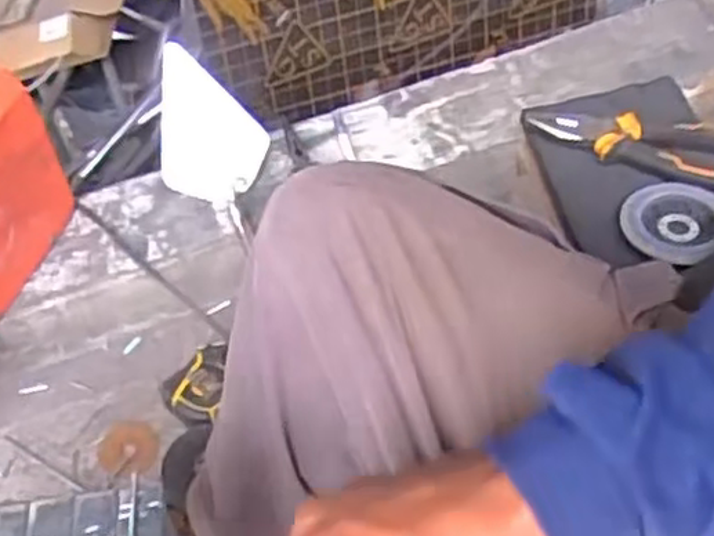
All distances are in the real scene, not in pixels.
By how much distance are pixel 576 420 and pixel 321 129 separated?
805 millimetres

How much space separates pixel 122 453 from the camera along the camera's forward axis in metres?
0.928

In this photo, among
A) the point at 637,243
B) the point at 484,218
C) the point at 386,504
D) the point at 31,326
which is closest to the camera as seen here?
the point at 386,504

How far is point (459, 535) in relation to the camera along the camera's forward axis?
0.924ft

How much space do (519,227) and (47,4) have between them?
1.181 m

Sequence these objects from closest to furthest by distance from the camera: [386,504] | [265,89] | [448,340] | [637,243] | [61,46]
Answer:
[386,504] < [448,340] < [637,243] < [265,89] < [61,46]

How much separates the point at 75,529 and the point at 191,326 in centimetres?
54.2

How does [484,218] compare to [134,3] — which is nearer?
[484,218]

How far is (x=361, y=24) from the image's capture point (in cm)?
114.1

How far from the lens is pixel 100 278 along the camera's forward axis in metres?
0.955

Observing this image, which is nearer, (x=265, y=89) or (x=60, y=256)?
(x=60, y=256)

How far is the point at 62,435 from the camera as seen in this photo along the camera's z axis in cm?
95.1

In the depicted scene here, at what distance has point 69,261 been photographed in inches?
38.29

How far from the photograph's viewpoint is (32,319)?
93.8cm

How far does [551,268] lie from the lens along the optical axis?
1.557 ft

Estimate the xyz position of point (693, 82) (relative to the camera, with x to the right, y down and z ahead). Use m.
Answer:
(0.415, -0.230, 1.138)

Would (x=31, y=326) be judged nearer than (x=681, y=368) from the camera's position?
No

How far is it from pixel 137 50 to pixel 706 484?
63.75 inches

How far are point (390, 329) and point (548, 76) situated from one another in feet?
2.499

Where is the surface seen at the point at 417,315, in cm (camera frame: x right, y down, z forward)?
(2.9, 2.4, 44.3)

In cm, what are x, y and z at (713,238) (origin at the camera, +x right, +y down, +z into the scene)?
(25.7, -2.1, 66.6)

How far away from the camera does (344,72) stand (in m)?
1.175

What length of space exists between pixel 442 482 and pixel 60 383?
0.783 m
